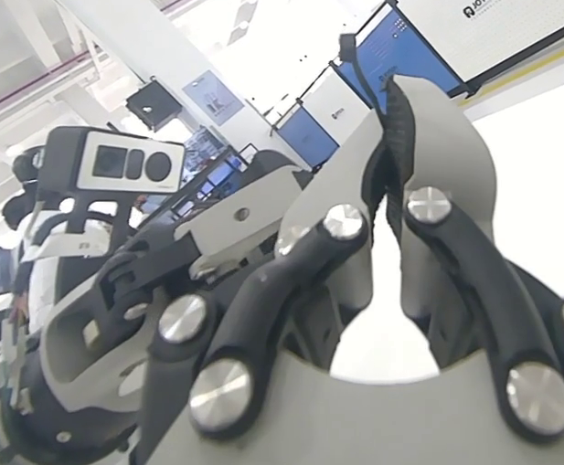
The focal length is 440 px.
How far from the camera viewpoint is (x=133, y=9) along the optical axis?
5177mm

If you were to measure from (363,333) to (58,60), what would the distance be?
7.81 meters

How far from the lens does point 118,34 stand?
515.6 centimetres

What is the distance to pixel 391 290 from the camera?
499 millimetres

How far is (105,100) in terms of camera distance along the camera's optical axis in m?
6.91

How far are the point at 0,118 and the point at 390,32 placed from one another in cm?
628.1

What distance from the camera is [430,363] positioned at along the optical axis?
0.36 meters

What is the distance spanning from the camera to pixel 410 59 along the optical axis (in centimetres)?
298.7

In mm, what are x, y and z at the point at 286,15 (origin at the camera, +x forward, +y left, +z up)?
(6583, -57, 3627)

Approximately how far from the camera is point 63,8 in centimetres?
525.8

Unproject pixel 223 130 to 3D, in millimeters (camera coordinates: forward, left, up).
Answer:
(5221, 654, 1254)

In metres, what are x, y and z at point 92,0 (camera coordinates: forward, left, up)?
(5.088, 2.230, 2.771)

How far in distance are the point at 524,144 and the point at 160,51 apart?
550.2 cm

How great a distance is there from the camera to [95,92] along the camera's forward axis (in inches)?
271.92

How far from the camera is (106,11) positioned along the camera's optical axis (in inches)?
202.09

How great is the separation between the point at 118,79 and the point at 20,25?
1.33m

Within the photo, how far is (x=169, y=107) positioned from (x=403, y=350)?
17.390 feet
